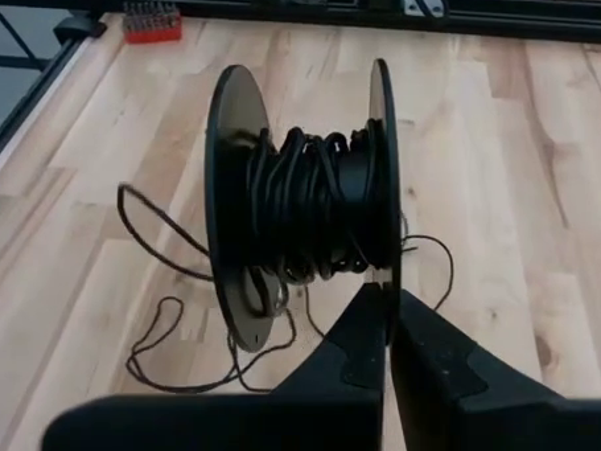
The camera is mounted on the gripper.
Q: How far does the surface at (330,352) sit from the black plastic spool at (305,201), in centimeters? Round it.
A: The distance separating the black plastic spool at (305,201) and the surface at (330,352) is roughly 5cm.
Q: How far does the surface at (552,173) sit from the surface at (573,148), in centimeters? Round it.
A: The distance separating the surface at (573,148) and the surface at (552,173) is roughly 5cm.
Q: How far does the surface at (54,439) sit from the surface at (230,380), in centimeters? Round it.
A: The distance separating the surface at (230,380) and the surface at (54,439) is roughly 28cm.
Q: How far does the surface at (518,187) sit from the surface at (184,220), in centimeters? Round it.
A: The distance separating the surface at (184,220) and the surface at (518,187) is roughly 31cm.
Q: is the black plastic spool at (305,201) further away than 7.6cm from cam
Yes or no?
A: yes
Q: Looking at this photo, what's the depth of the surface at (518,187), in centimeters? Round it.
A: Relative to the camera, the surface at (518,187) sits at a depth of 38cm.
